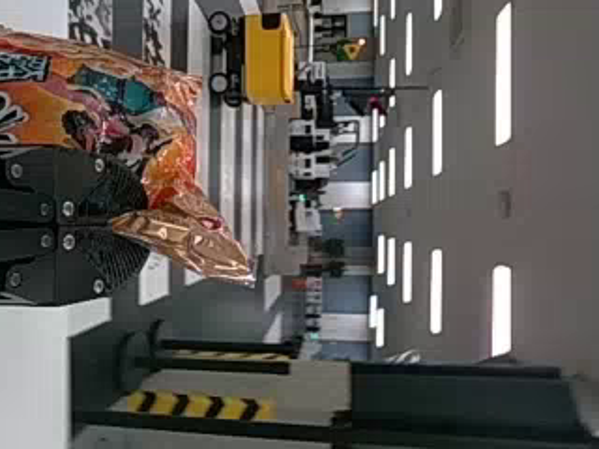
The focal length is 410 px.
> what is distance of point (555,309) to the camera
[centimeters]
Depth: 300 cm.
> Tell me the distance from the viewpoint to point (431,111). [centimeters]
Estimated at 682 cm.
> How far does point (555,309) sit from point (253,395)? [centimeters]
Estimated: 225 cm.
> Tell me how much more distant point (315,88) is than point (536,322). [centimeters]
Something like 537 cm.
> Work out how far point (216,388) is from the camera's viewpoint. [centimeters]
Looks like 230 cm.
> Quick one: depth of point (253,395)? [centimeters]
Its depth is about 222 cm.
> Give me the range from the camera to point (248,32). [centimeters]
347 cm, roughly.
